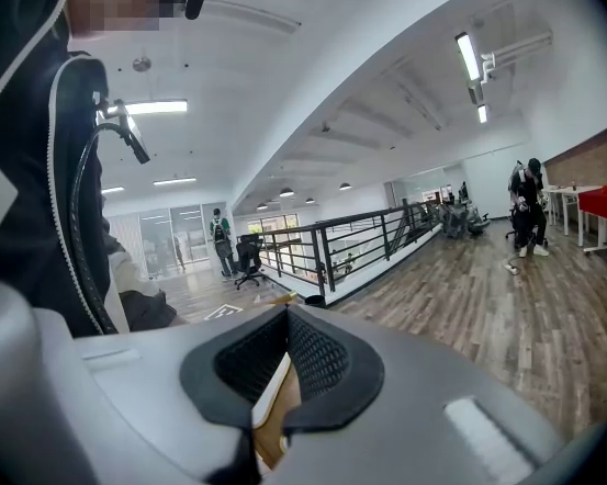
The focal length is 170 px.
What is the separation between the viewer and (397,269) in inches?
103.13

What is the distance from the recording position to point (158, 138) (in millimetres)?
2596

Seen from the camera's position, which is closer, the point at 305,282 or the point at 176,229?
the point at 305,282

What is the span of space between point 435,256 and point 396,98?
3.496 m

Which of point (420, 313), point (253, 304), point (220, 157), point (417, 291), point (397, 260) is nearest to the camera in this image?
point (420, 313)

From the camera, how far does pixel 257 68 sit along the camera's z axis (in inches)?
66.83

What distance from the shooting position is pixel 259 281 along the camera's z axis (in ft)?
10.921

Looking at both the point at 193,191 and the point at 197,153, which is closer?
the point at 197,153

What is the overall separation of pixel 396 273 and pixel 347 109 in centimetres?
356.1

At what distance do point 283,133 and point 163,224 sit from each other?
197.39 inches

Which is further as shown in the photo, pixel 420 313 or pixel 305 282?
pixel 305 282

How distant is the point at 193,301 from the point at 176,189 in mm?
4008

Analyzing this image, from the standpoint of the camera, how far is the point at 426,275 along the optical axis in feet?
6.893

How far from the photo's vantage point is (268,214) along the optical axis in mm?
6670

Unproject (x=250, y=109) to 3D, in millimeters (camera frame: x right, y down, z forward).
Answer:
(-1045, -2704, 2639)

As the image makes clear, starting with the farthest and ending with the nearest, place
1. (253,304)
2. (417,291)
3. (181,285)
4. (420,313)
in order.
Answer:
(181,285) → (253,304) → (417,291) → (420,313)

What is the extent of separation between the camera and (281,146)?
2029 mm

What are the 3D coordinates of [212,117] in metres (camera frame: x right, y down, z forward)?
(-1.903, -2.599, 2.607)

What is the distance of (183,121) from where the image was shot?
2.397 meters

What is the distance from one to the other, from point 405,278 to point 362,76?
246.3 centimetres

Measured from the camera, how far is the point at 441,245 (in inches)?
124.84

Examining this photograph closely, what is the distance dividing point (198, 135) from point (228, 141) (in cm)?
81.9

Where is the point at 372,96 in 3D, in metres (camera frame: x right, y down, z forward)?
(1.578, -3.093, 2.663)
